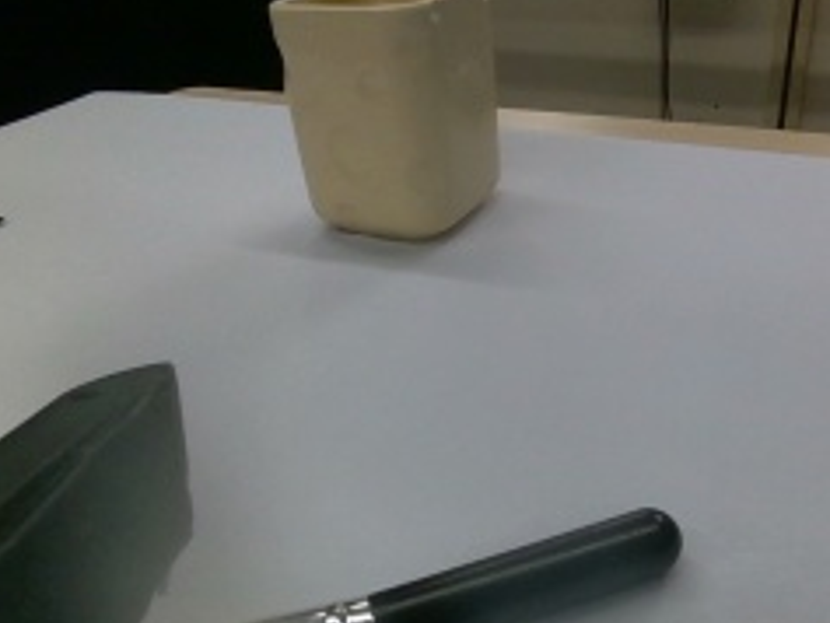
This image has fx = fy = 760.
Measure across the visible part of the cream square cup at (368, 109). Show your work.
True span ≈ 9.6 cm
Endpoints: (292, 118), (494, 95)
Span in pixels = sqrt((494 - 292)^2 + (118 - 95)^2) = 203 px
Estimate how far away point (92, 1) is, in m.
1.244
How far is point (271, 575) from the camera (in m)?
0.208
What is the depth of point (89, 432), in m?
0.072
